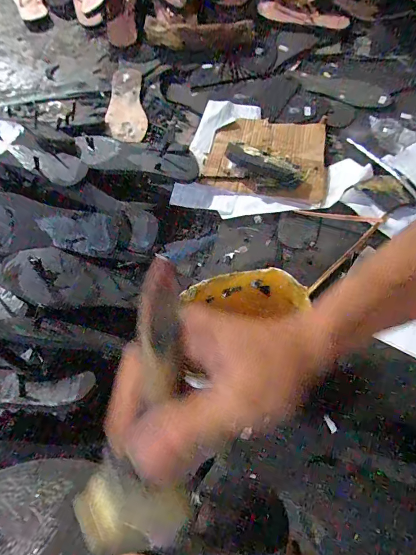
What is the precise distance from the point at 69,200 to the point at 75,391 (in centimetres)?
30.0

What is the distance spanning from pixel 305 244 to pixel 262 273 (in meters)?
0.150

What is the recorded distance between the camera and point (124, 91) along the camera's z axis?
77.7 centimetres

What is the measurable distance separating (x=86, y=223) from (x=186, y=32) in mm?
553

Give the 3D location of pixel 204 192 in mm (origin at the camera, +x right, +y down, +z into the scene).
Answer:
(-7, -155, 644)

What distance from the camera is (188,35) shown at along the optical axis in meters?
0.800

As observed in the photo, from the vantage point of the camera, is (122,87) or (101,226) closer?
(101,226)

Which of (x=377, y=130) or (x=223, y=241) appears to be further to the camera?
(x=377, y=130)

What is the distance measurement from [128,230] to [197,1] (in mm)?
614

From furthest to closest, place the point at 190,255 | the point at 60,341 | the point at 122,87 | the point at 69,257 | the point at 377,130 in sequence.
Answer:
the point at 122,87 > the point at 377,130 > the point at 190,255 > the point at 69,257 > the point at 60,341

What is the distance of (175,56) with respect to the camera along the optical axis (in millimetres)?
818

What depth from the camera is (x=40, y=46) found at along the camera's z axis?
0.872 meters

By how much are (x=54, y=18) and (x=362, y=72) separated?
773 millimetres

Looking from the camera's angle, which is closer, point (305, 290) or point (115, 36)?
point (305, 290)

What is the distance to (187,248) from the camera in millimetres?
617

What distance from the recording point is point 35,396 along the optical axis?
1.296 feet

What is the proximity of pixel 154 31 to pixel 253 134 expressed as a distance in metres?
0.364

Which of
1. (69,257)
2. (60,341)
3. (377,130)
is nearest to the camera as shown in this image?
(60,341)

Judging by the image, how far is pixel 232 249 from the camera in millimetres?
610

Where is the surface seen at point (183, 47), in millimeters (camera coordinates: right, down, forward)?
(-56, -528, 812)

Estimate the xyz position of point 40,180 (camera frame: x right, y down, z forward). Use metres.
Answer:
(-0.269, -0.155, 0.564)

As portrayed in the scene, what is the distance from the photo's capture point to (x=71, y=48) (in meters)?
0.847

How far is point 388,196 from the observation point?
24.04 inches
